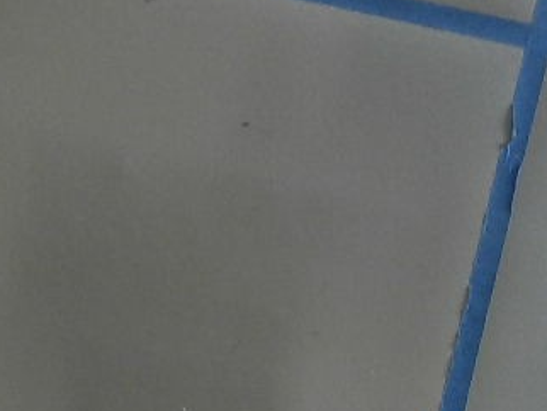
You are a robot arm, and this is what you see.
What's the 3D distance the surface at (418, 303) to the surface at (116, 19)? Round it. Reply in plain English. I get 17 cm.
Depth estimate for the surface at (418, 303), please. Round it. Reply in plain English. It's 32 cm away.
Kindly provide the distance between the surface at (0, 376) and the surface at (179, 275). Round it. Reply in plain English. Around 9 cm.
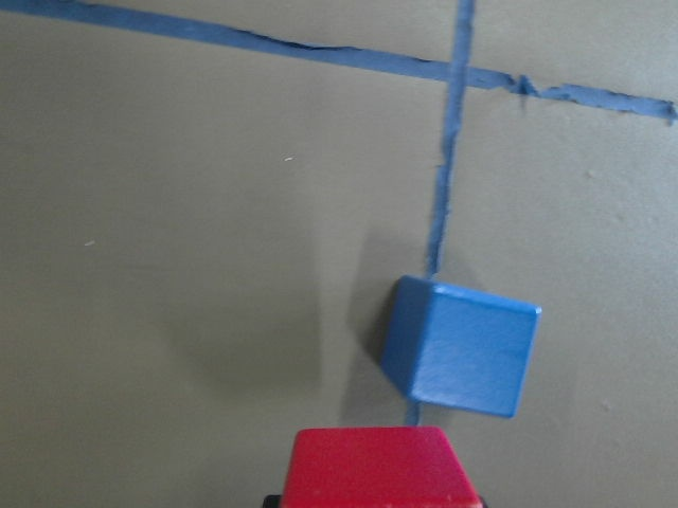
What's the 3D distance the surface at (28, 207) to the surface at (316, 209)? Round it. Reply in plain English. I get 13 cm.
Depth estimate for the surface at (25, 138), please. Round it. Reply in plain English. It's 23 cm away.
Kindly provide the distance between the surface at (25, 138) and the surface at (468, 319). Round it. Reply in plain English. Around 21 cm.
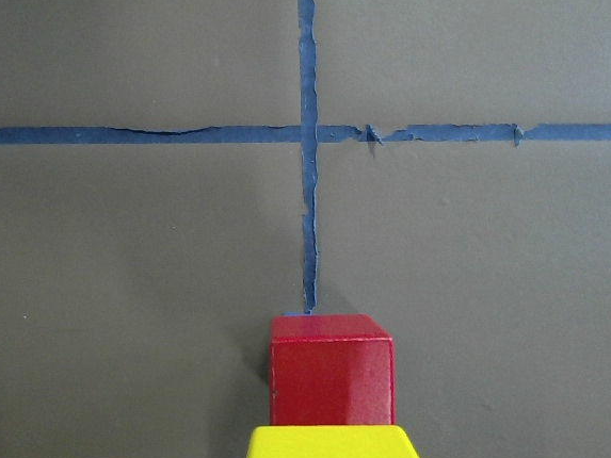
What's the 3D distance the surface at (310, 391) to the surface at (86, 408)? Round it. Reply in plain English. I get 15 cm.
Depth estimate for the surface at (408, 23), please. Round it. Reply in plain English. It's 30 cm away.
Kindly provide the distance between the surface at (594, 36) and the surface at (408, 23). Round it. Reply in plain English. Around 11 cm.
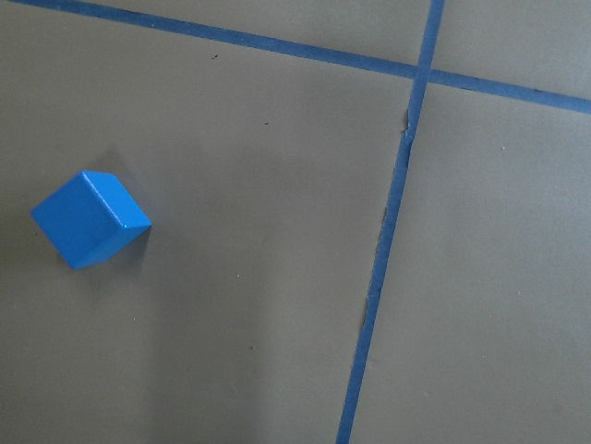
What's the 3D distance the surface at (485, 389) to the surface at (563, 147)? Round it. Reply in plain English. I get 20 cm.
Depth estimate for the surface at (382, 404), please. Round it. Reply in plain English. It's 34 cm away.
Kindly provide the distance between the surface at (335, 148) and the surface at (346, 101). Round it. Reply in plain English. Around 4 cm.
